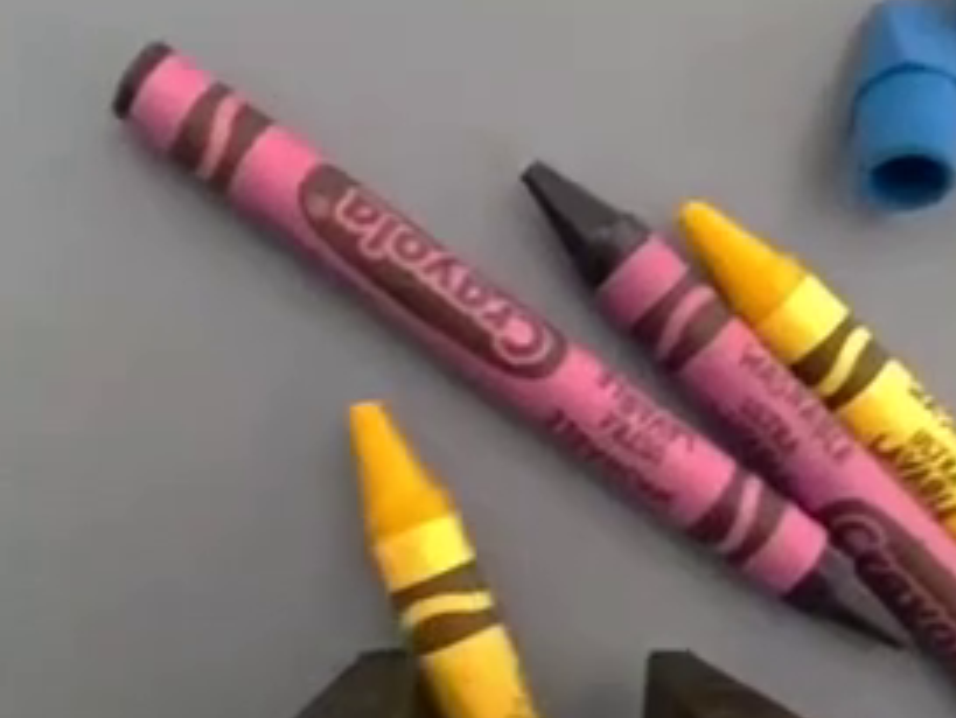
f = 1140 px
How long is the pink crayon seen at (201, 124), as best you can tell?
8.9 centimetres
